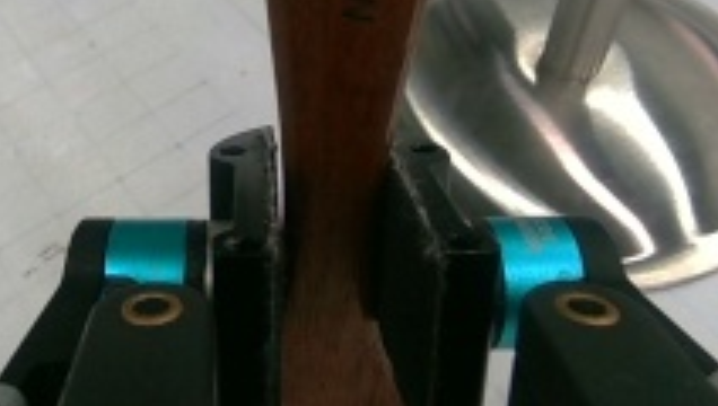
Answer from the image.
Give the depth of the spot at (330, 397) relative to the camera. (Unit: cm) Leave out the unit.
10.3

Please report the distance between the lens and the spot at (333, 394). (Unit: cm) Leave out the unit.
10.2

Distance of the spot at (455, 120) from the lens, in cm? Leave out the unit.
25.6

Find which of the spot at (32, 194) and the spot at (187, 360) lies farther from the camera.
spot at (32, 194)

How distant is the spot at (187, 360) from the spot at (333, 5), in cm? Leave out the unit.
3.8

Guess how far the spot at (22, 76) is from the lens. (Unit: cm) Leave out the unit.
27.1

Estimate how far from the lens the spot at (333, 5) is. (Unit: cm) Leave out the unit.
7.3

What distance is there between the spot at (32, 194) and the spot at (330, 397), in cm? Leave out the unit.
17.7

